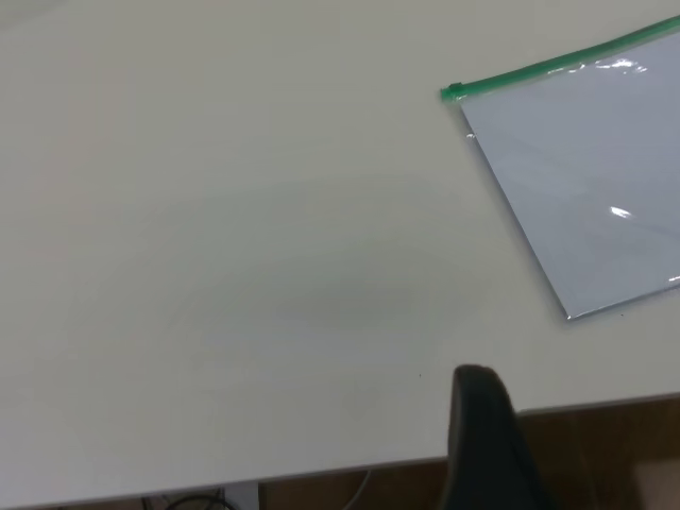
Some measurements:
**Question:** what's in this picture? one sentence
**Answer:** A pale tabletop seen from above with a clear zip pouch with a green top edge at the right, and a dark finger-like part poking in from the bottom.

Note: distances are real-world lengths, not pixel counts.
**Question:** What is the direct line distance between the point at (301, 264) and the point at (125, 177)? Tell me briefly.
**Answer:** Roughly 17.1 cm.

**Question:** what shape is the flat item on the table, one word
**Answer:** Rectangular

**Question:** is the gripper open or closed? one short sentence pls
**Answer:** I can't tell, since only one dark finger-like part is visible at the bottom edge.

